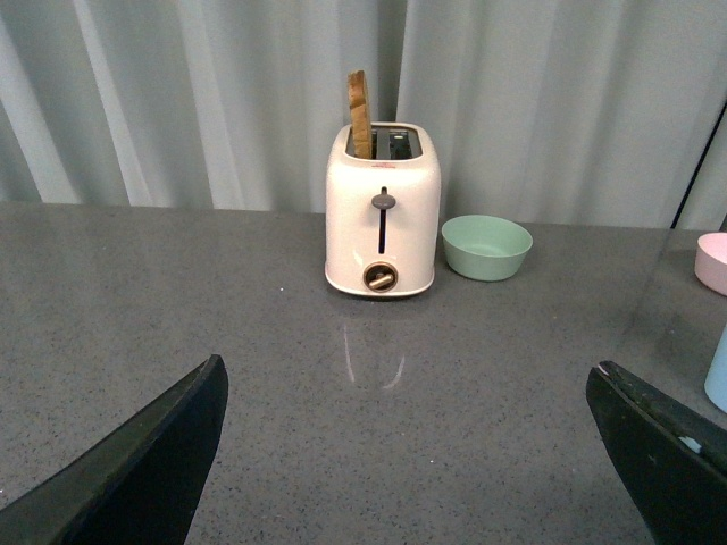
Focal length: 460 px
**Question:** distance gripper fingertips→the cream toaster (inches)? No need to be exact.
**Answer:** about 14 in

